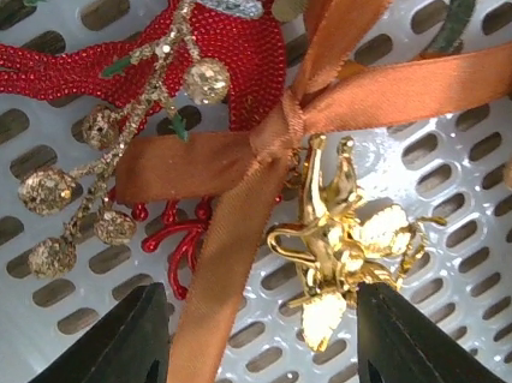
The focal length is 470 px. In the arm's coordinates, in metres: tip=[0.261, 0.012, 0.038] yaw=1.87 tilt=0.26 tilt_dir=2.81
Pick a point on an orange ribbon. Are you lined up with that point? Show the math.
Orange ribbon: pixel (243, 166)
Going straight down, the gripper lands at: (251, 271)
Gap right in the image ≈ -0.002 m
Gap up in the image ≈ 0.028 m
Image right, in the arm's axes = (cos(yaw), sin(yaw)) = (cos(1.87), sin(1.87)) = (-0.295, 0.956)
Image up, in the arm's axes = (-sin(yaw), cos(yaw)) = (-0.956, -0.295)
Move = gap right × image right + gap up × image up = -0.002 × (-0.295, 0.956) + 0.028 × (-0.956, -0.295) = (-0.026, -0.010) m
New position = tip + move = (0.261, 0.012) + (-0.026, -0.010) = (0.235, 0.002) m
Distance to move = √((-0.026)² + (-0.010)²) = 0.028 m
Lined up (within 0.02 m)? 0.028 ≥ 0.02, so no
